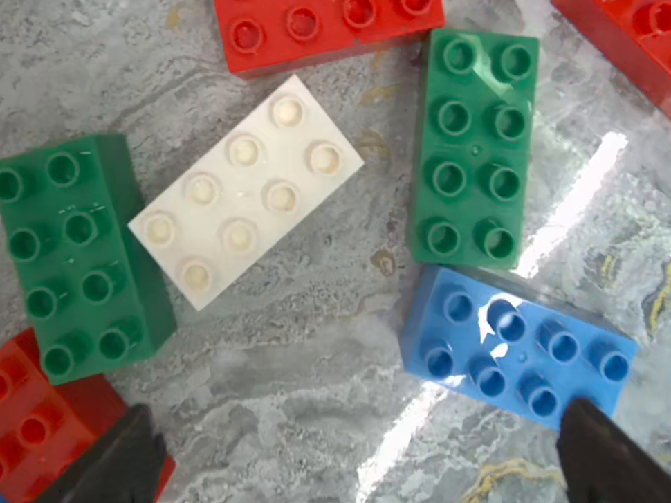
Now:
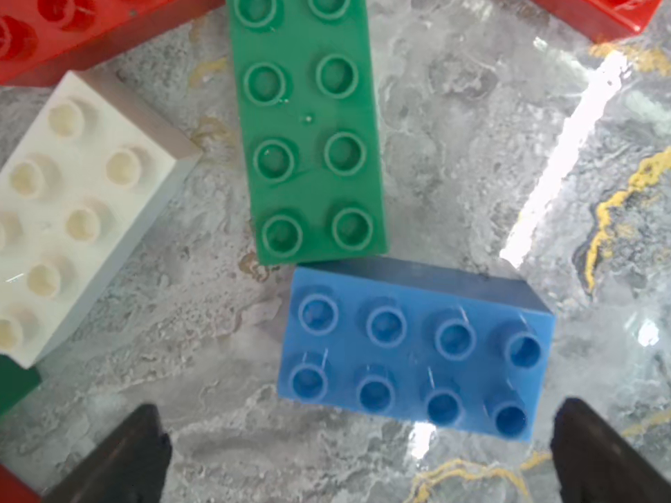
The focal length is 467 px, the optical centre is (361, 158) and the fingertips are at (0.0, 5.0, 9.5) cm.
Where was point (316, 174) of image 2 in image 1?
[478, 195]
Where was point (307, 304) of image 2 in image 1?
[453, 297]
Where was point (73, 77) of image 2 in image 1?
[296, 79]
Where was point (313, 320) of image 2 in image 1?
[453, 312]
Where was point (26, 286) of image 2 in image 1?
[219, 240]
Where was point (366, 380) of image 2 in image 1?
[488, 369]
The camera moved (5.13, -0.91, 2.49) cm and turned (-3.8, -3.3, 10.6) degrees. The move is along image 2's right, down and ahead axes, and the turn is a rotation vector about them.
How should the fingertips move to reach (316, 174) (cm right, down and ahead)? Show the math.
In image 1: (478, 195)
Lens distortion: small
Without the rotation = (478, 195) rotated by (3.8, 3.3, -10.6) degrees = (509, 140)
Disparity in x = 509 − 316 = 193 px
Pixels from centre = 509 − 361 = 148 px
Depth = (focal length × move right − pixels from centre × move ahead) ÷ disparity = (467 × 5.13 − 148 × 2.49) ÷ 193 = (2395.71 − 368.52) ÷ 193 = 2027.19 ÷ 193 = 10.5 cm
Right of the camera = (x − centre x) × depth ÷ focal length = (316 − 361) × 10.5 ÷ 467 = -1.0 cm
Down from the camera = (y − centre y) × depth ÷ focal length = (174 − 158) × 10.5 ÷ 467 = 0.4 cm
From the fingertips = (right, down, depth) − fingertips = (-1.0, 0.4, 10.5) − (0.0, 5.0, 9.5) = (-1.0, -4.6, 1.0) cm
Between the fingers? no
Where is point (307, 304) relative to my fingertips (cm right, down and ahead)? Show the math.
In image 1: (453, 297)
Lens distortion: small
Without the rotation = (453, 297) rotated by (3.8, 3.3, -10.6) degrees = (501, 244)
Disparity in x = 501 − 307 = 194 px
Pixels from centre = 501 − 361 = 140 px
Depth = (focal length × move right − pixels from centre × move ahead) ÷ disparity = (467 × 5.13 − 140 × 2.49) ÷ 194 = (2395.71 − 348.6) ÷ 194 = 2047.11 ÷ 194 = 10.6 cm
Right of the camera ≈ -1.2 cm
Down from the camera ≈ 3.1 cm
From the fingertips = (right, down, depth) − fingertips = (-1.2, 3.1, 10.6) − (0.0, 5.0, 9.5) = (-1.2, -1.9, 1.1) cm
Between the fingers? no
